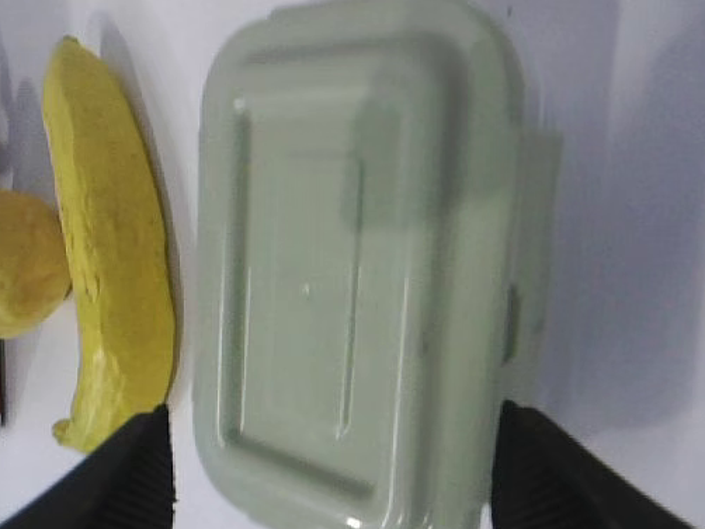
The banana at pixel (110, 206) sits 20.9 centimeters from the gripper's fingertips.
